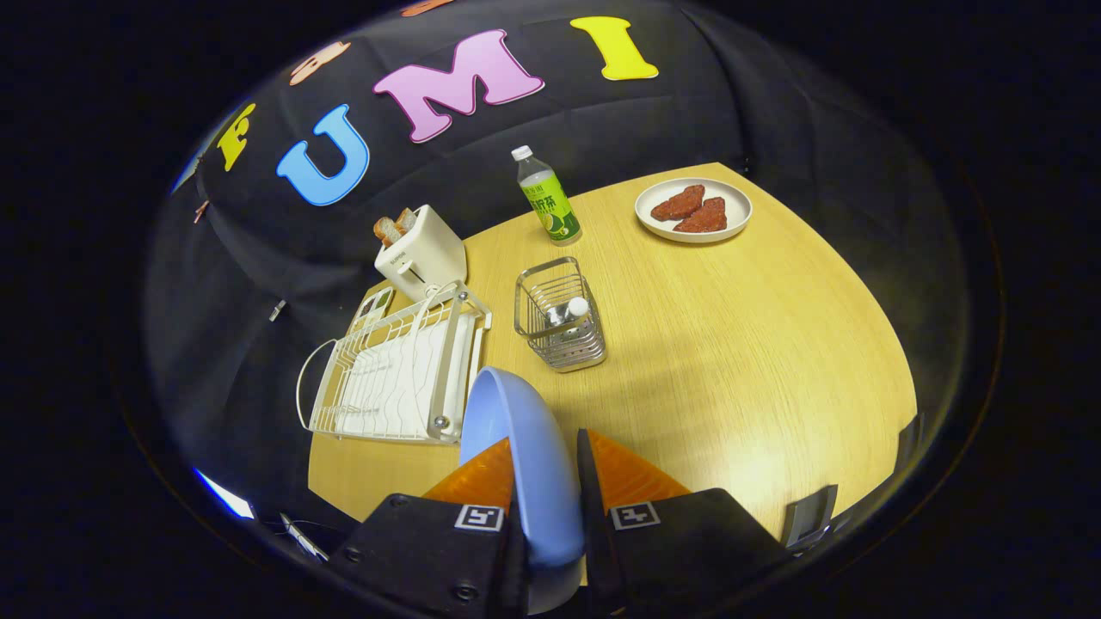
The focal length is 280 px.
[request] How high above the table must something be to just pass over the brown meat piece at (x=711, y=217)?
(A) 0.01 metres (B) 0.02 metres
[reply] B
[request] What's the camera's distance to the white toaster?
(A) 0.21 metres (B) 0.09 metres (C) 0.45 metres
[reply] C
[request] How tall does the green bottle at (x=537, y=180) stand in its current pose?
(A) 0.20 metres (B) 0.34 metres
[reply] A
